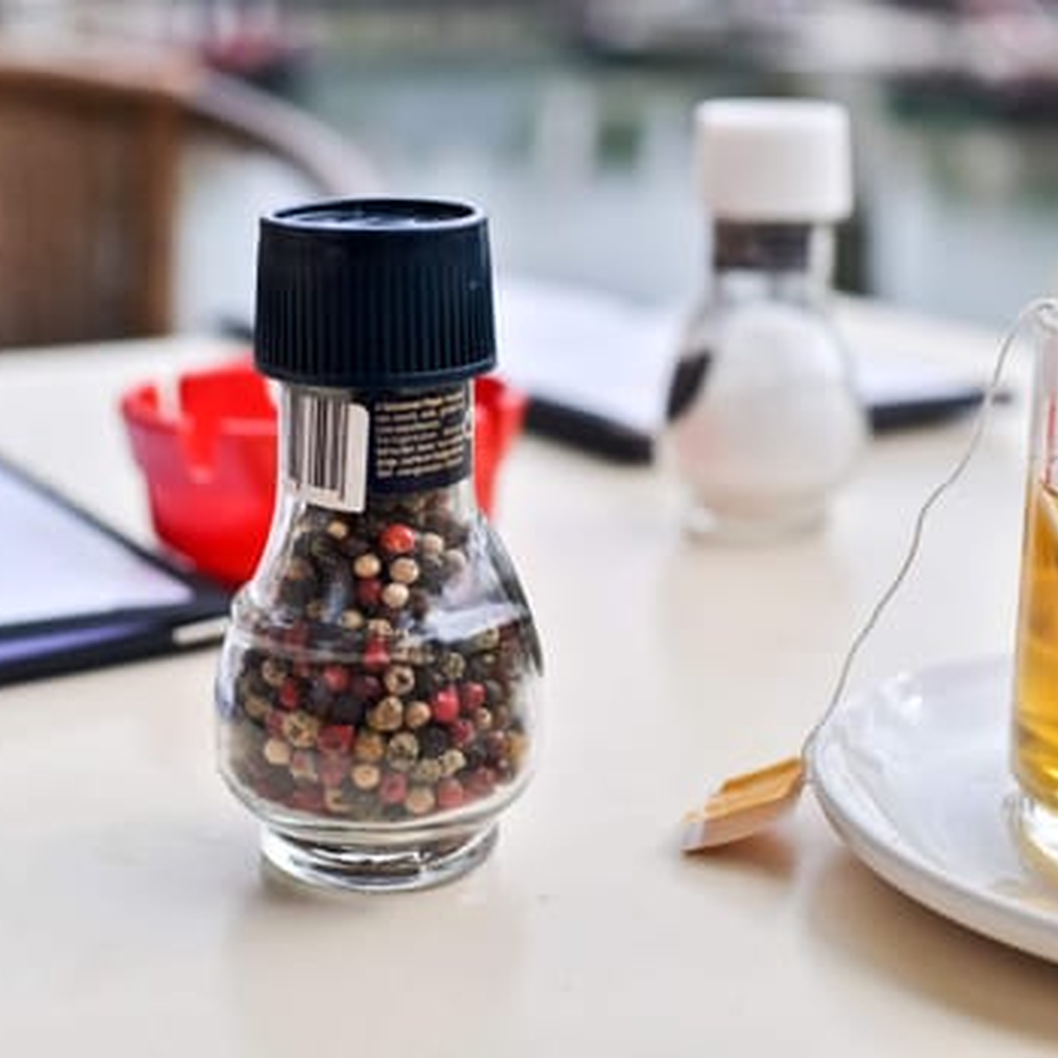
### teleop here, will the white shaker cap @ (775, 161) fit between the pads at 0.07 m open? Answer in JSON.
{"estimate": true}

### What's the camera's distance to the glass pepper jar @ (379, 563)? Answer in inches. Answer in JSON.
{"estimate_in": 20.6}

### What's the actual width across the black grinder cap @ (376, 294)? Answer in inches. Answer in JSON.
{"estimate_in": 1.5}

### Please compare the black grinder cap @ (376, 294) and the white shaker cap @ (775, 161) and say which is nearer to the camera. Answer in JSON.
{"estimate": "black grinder cap"}

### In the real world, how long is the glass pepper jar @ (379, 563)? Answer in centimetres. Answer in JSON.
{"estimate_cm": 11.8}

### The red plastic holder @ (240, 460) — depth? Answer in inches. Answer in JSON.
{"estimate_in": 25.8}

